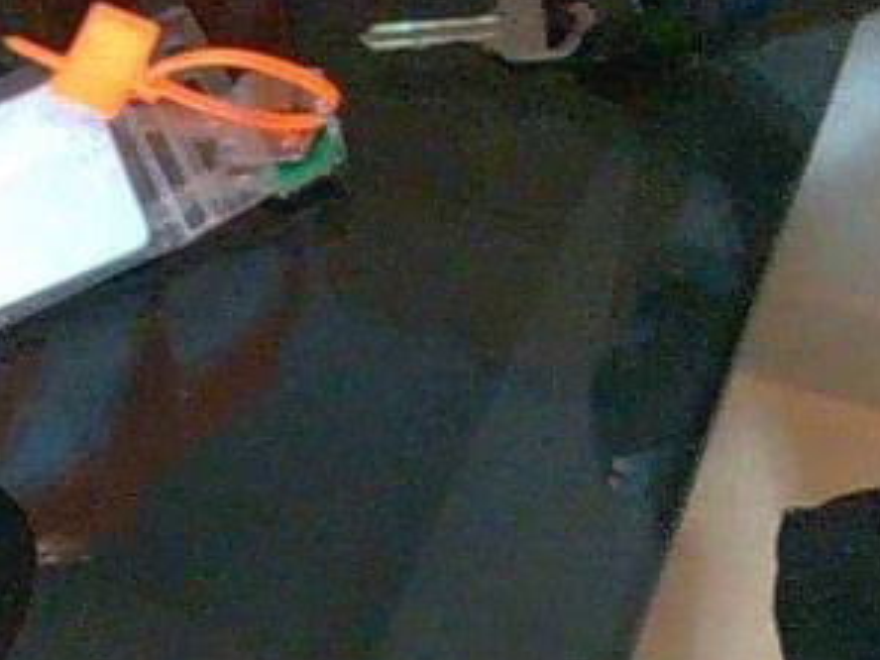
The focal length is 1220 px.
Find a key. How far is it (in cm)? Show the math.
Position in the image: (512, 34)
Edge pixels: (364, 42), (591, 20)
Apparent size = √((591 − 364)² + (42 − 20)²) = 228 px
True size ≈ 4.5 cm
Depth = focal length × true size / apparent size = 1220 × 4.5 / 228 = 24.1 cm
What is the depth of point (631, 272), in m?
0.216
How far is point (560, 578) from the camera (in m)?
0.191
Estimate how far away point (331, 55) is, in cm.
24.9
